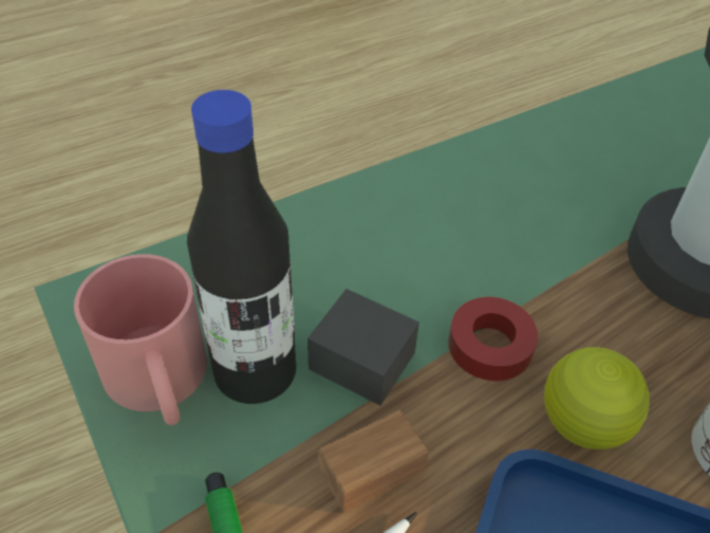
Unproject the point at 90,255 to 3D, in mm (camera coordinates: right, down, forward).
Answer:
(-647, -27, 1888)

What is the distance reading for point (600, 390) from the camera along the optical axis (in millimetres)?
479

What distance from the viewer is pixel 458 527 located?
0.484 m

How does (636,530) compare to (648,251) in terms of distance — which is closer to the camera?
(636,530)

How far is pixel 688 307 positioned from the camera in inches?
23.40

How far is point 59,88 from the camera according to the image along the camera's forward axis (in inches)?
92.06

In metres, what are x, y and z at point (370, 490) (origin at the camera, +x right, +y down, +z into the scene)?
(0.010, 0.140, 0.483)

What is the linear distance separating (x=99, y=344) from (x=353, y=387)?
174mm

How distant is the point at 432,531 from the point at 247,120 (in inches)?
10.89

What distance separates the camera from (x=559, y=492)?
0.498 m

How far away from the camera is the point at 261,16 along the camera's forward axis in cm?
263.9

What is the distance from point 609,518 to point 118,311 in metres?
0.359

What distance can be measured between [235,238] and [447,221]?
0.923 feet

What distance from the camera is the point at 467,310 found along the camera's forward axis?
1.890 feet

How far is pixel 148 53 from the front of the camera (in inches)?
97.40
